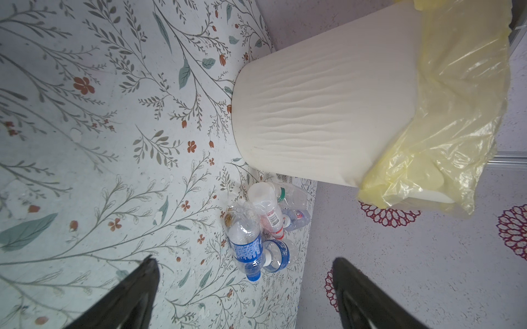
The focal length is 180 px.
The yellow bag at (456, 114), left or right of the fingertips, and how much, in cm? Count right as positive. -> +19
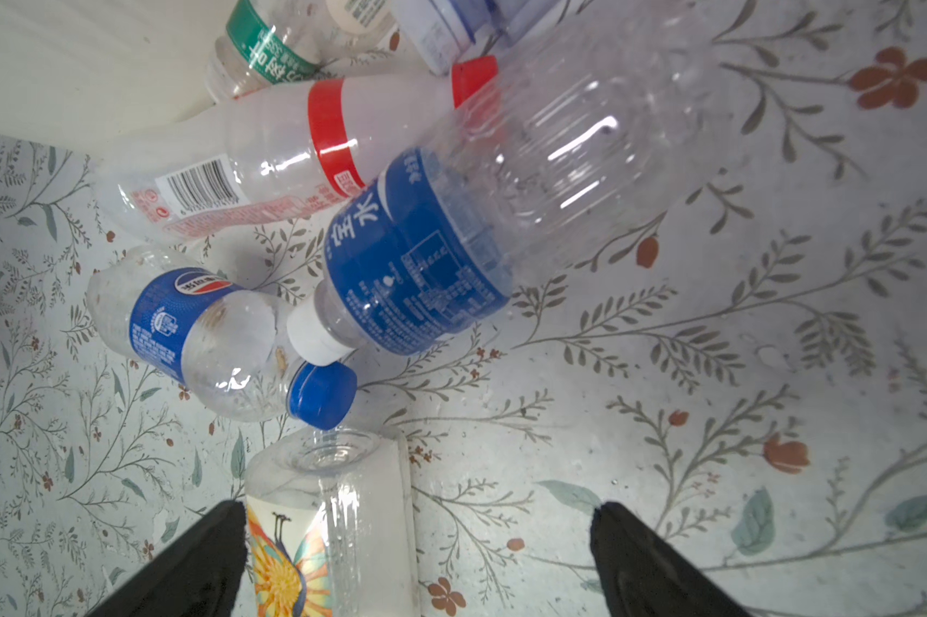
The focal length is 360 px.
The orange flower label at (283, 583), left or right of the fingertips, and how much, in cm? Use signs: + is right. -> -5
